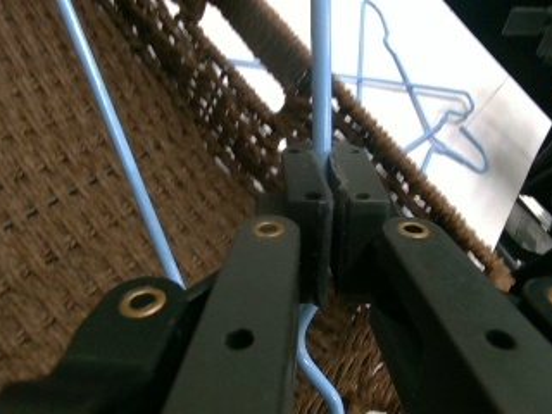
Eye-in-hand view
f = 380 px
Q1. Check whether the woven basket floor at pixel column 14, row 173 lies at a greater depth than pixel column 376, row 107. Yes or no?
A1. No.

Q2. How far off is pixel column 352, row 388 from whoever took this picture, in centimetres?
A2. About 24 centimetres.

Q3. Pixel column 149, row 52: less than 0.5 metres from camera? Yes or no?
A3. Yes.

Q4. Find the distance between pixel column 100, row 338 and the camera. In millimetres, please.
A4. About 56 millimetres.

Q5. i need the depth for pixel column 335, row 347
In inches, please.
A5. About 10 inches.

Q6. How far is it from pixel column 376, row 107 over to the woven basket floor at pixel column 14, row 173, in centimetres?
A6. About 33 centimetres.

